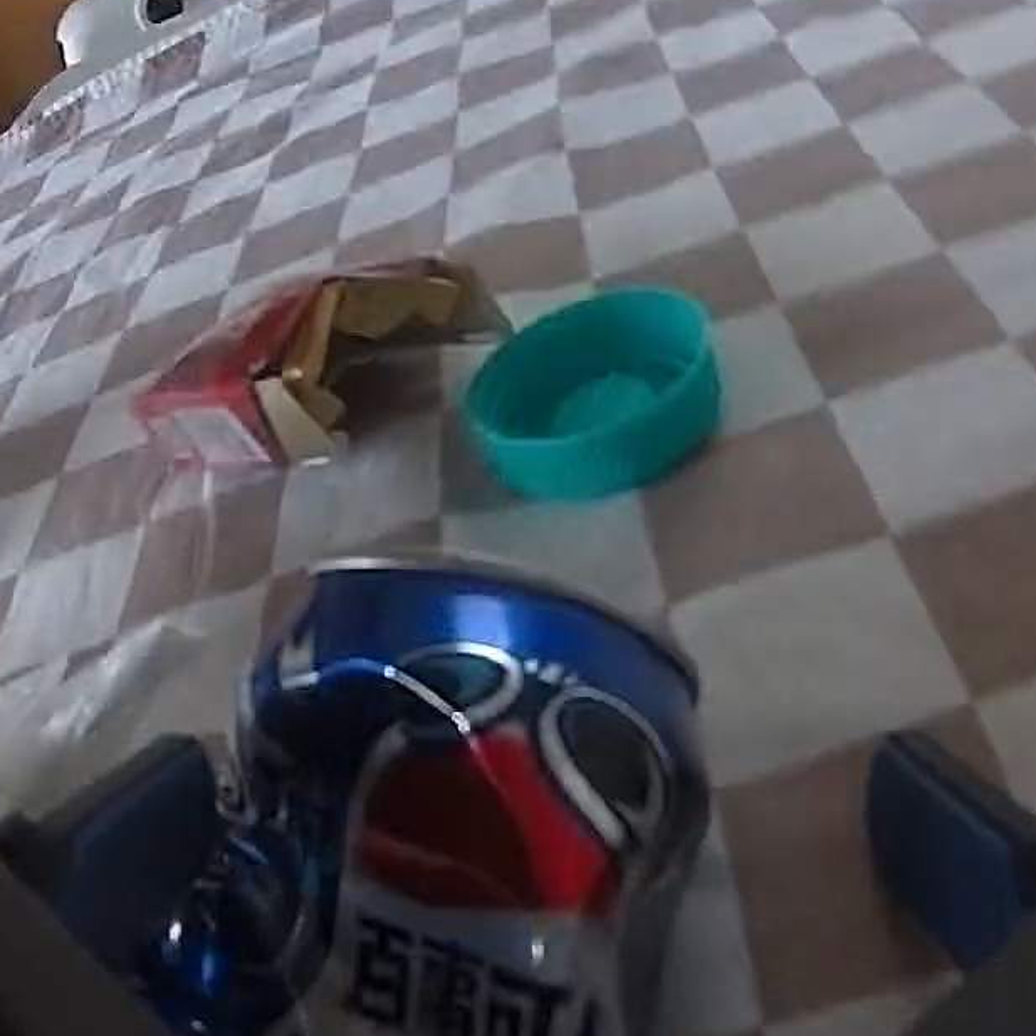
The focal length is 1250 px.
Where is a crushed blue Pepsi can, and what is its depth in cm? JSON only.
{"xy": [492, 793], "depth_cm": 11.6}
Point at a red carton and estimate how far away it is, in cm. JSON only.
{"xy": [291, 373], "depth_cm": 23.7}
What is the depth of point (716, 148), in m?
0.350
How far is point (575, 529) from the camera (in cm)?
23.2
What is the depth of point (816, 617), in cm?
19.4
